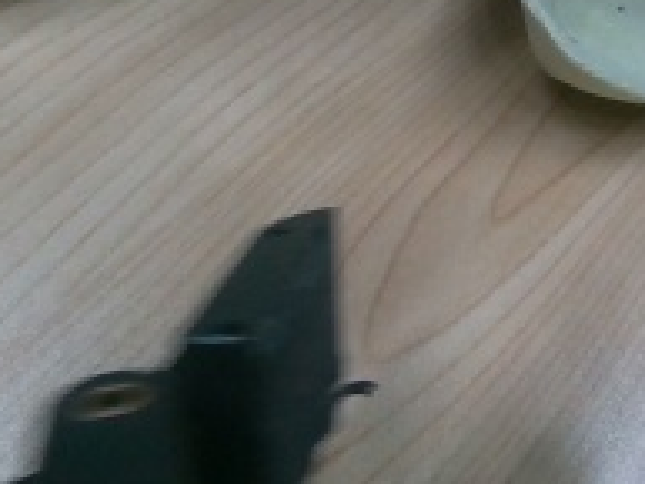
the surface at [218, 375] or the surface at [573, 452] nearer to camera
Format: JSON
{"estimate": "surface at [218, 375]"}
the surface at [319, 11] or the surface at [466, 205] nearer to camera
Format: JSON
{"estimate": "surface at [466, 205]"}
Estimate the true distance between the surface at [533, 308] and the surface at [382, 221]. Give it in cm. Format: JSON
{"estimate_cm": 3.3}
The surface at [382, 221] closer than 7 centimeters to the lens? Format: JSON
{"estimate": false}
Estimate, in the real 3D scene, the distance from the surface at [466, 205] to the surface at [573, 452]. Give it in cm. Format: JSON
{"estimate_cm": 5.2}
